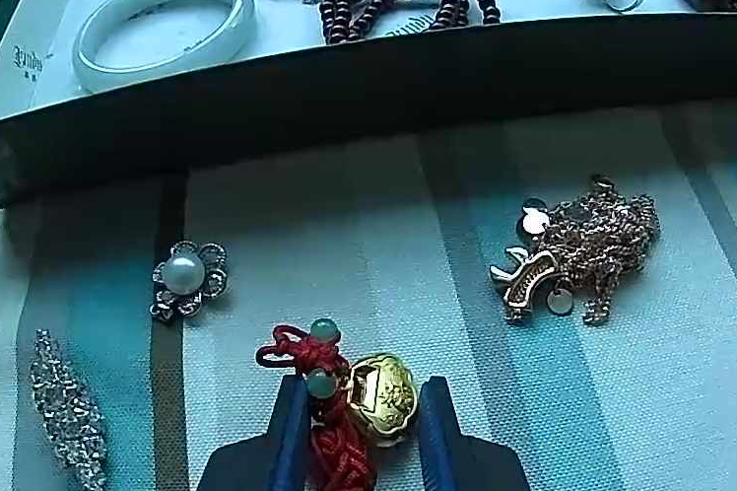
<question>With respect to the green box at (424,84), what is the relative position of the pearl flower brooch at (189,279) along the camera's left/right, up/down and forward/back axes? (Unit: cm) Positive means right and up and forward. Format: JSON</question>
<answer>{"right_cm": -5.8, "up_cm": -5.0, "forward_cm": -1.0}</answer>
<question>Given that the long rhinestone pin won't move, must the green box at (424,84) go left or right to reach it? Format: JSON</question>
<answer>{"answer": "left"}</answer>
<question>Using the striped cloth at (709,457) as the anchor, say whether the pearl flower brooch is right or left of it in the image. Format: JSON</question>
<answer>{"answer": "left"}</answer>
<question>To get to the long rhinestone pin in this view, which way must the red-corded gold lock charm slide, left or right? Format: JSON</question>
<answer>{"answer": "left"}</answer>
